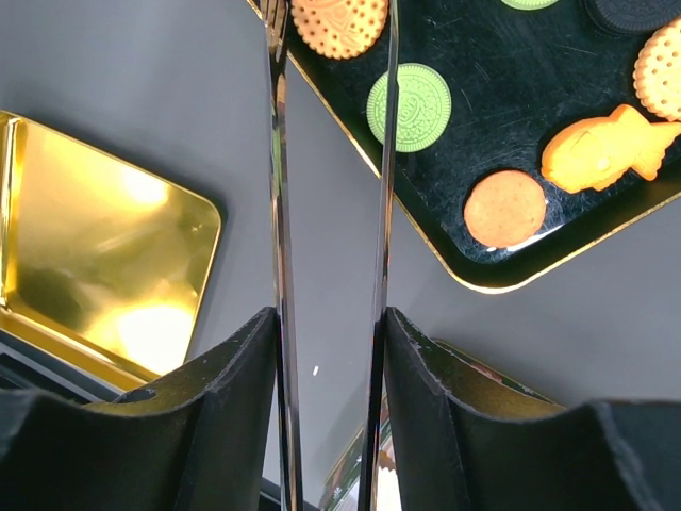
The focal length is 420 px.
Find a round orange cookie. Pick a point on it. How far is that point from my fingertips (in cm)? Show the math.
Where the fingertips would meet: pixel (329, 315), depth: about 14.9 cm
Round orange cookie: pixel (338, 29), depth: about 21.2 cm
Forward = object depth - fingertip depth = 21.2 - 14.9 = 6.3 cm
Right of the fingertips: about 0.3 cm
Down from the fingertips: about -13.8 cm
Straight-line distance = sqrt(forward^2 + right^2 + down^2) = sqrt(6.3^2 + 0.3^2 + (-13.8)^2) = 15.2 cm
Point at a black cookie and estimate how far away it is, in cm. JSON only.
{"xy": [611, 20], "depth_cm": 18.9}
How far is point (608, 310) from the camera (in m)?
0.24
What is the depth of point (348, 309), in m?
0.28
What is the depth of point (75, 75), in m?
0.27
